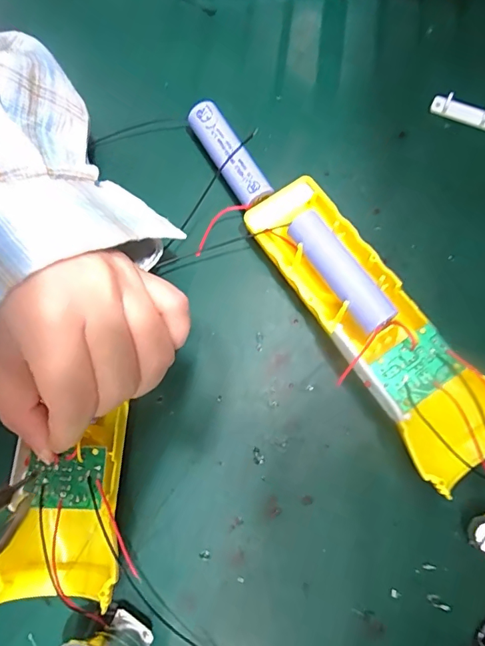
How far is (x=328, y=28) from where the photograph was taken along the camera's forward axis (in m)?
0.284

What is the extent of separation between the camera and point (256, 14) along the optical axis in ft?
0.943

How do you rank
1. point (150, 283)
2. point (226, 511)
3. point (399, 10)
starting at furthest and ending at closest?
1. point (399, 10)
2. point (226, 511)
3. point (150, 283)

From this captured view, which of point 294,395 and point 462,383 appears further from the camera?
point 294,395

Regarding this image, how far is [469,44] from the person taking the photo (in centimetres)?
27.8

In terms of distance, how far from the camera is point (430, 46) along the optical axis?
0.278 meters

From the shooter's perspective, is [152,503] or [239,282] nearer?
[152,503]

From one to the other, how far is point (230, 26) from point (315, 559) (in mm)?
308

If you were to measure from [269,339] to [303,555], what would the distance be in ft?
0.340

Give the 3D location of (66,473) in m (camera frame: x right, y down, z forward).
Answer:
(-0.077, 0.066, 0.198)

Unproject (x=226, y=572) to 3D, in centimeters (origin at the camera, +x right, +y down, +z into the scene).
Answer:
(-0.7, 11.5, 21.0)

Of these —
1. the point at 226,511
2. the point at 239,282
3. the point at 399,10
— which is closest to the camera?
the point at 226,511

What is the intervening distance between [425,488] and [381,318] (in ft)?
0.277

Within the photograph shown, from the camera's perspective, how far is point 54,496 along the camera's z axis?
197 mm

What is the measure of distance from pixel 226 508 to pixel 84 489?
0.066 metres

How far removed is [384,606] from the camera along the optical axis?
0.204 m

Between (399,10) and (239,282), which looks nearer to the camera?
(239,282)

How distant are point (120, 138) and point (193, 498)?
0.682 ft

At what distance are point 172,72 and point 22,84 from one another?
0.332ft

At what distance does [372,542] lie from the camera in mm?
210

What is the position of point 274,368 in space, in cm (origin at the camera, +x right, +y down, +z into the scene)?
(1.6, 2.3, 23.2)

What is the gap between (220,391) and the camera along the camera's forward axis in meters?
0.230

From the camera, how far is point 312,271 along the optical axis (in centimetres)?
23.0
